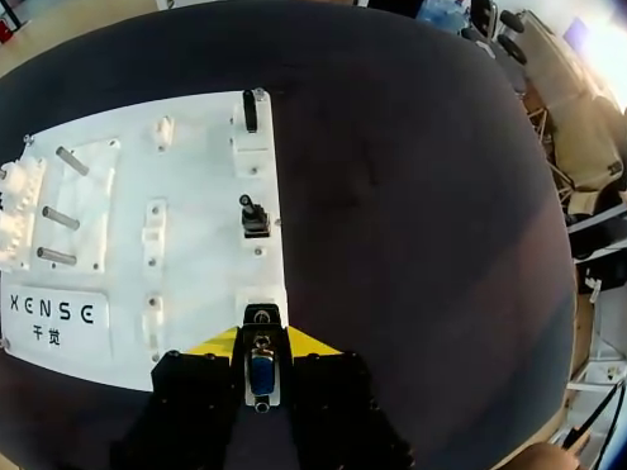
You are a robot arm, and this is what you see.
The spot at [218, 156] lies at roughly 19.7 cm from the camera.
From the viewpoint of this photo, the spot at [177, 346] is 15.9 cm away.
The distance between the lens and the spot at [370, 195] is 21.7 cm.
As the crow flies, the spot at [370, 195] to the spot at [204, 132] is 14.9 cm.
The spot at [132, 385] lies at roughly 14.4 cm from the camera.
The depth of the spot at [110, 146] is 17.8 cm.
